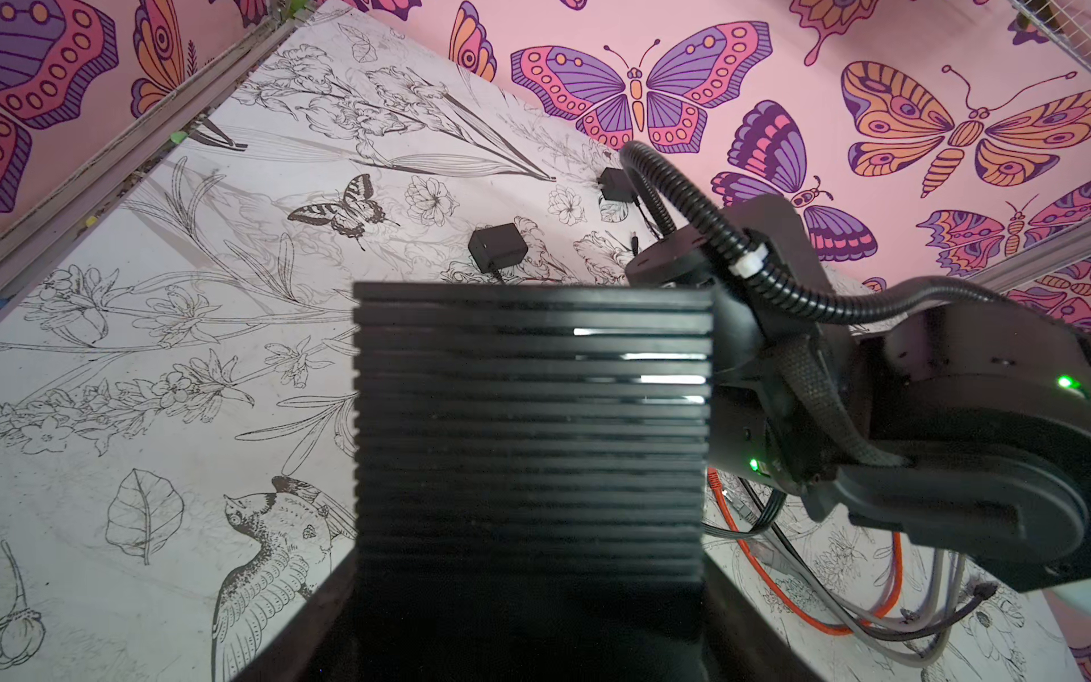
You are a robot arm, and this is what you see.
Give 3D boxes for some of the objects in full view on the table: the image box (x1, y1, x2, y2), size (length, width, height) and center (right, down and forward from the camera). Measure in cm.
black power adapter: [469, 223, 528, 274], [4.9, 3.9, 2.4], [-4.9, -8.5, 38.6] cm

